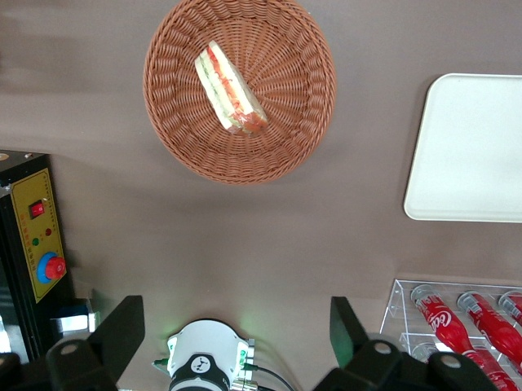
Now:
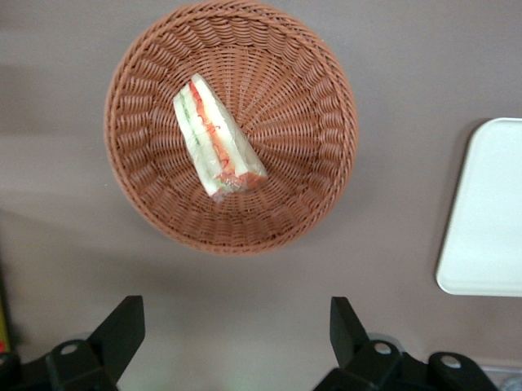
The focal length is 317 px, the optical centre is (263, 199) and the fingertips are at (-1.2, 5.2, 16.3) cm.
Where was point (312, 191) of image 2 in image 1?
[303, 134]
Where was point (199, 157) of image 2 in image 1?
[217, 102]
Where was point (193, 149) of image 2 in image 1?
[212, 97]
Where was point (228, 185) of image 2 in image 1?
[239, 120]
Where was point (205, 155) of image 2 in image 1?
[221, 100]
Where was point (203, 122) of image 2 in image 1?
[219, 77]
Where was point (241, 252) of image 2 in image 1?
[248, 182]
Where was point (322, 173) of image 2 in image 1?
[310, 119]
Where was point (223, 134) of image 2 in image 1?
[235, 85]
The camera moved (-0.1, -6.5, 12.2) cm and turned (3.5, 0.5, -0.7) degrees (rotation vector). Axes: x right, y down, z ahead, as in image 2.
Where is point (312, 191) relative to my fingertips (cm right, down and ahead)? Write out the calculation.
Same point in image 1: (303, 134)
Lens distortion: small
With the camera's turn undone = (303, 134) rotated by (-3.5, -0.5, 0.7) degrees = (300, 154)
Shift in y = 154 - 191 = -37 px
Pixels from centre = 154 - 199 = -45 px
Depth = (focal length × move down - pixels from centre × move ahead) / shift = (317 × (-6.5) - (-45) × 12.2) / (-37) = (-2060.5 - (-549)) / (-37) = -1511.5 / (-37) = 40.9 cm
Right of the camera = (x - centre x) × depth / focal length = (312 - 263) × 40.9 / 317 = 6.3 cm
Down from the camera = (y - centre y) × depth / focal length = (191 - 199) × 40.9 / 317 = -1.0 cm
Offset = (right, down, depth) - fingertips = (6.3, -1.0, 40.9) - (-1.2, 5.2, 16.3) = (7.5, -6.2, 24.6) cm
Between the fingers? no
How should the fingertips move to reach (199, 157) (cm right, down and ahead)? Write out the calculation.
Same point in image 1: (217, 102)
Lens distortion: small
With the camera's turn undone = (217, 102) rotated by (-3.5, -0.5, 0.7) degrees = (216, 122)
Shift in y = 122 - 157 = -35 px
Pixels from centre = 122 - 199 = -77 px
Depth = (focal length × move down - pixels from centre × move ahead) / shift = (317 × (-6.5) - (-77) × 12.2) / (-35) = (-2060.5 - (-939.4)) / (-35) = -1121.1 / (-35) = 32.0 cm
Right of the camera = (x - centre x) × depth / focal length = (199 - 263) × 32.0 / 317 = -6.5 cm
Down from the camera = (y - centre y) × depth / focal length = (157 - 199) × 32.0 / 317 = -4.2 cm
Offset = (right, down, depth) - fingertips = (-6.5, -4.2, 32.0) - (-1.2, 5.2, 16.3) = (-5.3, -9.4, 15.7) cm
Between the fingers? no
